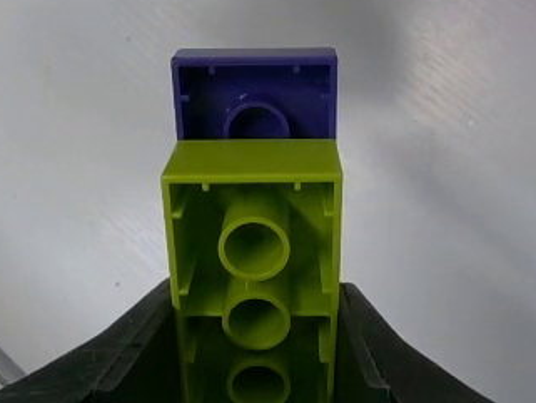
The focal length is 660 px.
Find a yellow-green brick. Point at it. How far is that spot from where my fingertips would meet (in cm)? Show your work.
Where the fingertips would meet: at (259, 295), depth ~ 14.9 cm
Yellow-green brick: at (249, 206), depth ~ 11.7 cm
Forward = object depth - fingertip depth = 11.7 - 14.9 = -3.2 cm
Right of the fingertips ~ 0.0 cm
Down from the fingertips ~ -2.0 cm
Distance = sqrt(forward**2 + right**2 + down**2) = sqrt((-3.2)**2 + 0.0**2 + (-2.0)**2) = 3.8 cm
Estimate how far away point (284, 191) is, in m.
0.121
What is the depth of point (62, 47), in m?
0.335
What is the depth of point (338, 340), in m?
0.122
